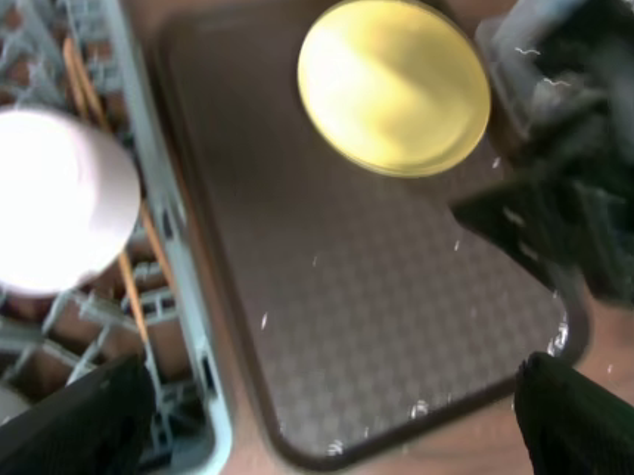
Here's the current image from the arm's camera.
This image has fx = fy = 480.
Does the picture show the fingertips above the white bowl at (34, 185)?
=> No.
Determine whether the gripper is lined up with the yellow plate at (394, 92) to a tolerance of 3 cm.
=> No.
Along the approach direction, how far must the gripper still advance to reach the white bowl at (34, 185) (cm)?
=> About 18.0 cm along the axis.
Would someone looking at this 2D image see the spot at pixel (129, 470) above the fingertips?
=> No.
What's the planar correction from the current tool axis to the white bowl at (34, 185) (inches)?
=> Move the gripper 6.6 in to the left and 1.4 in down.
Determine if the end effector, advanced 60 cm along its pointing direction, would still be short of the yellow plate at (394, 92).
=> No.
